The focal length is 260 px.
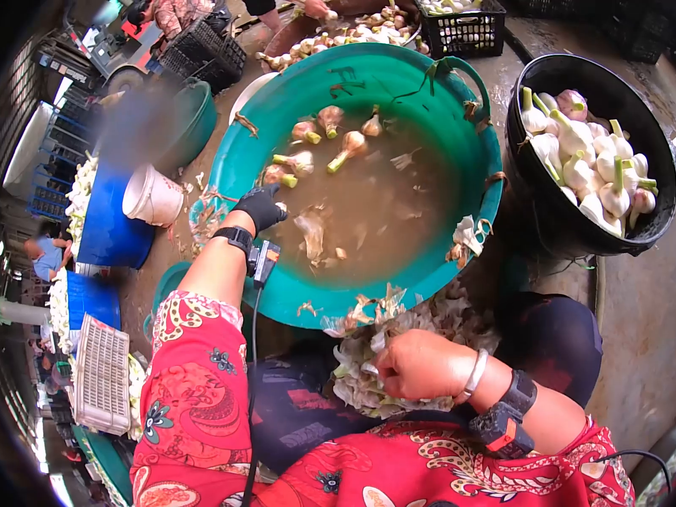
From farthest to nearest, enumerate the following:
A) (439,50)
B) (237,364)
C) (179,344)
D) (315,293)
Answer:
(439,50) > (315,293) > (237,364) > (179,344)

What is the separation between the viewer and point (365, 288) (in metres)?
0.433

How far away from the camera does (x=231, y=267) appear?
29.9cm

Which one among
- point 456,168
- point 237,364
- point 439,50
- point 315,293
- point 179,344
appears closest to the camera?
point 179,344

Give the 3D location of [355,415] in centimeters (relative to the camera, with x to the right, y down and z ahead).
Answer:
(2.5, 30.0, 41.3)

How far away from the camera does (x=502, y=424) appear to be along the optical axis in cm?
13.8

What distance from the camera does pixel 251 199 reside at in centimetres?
40.4

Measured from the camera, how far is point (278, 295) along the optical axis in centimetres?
48.7

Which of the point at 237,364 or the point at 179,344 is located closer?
the point at 179,344

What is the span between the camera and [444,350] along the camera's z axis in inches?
8.61

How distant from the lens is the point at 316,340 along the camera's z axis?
25.94 inches

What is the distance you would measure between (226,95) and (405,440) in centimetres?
157.0

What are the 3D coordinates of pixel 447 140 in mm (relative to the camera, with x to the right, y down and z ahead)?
(192, -202, 399)

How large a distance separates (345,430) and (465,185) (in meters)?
0.463

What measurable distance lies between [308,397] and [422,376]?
0.265m

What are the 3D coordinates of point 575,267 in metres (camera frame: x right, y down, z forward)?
(0.648, 0.048, 0.489)

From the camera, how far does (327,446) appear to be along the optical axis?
0.201 meters

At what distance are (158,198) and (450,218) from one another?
3.778ft

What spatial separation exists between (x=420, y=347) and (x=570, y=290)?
2.010 feet

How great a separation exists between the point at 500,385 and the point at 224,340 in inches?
10.28

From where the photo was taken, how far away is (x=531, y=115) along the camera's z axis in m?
0.300

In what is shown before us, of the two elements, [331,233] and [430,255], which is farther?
[331,233]

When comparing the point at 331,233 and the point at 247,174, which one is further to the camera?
the point at 247,174
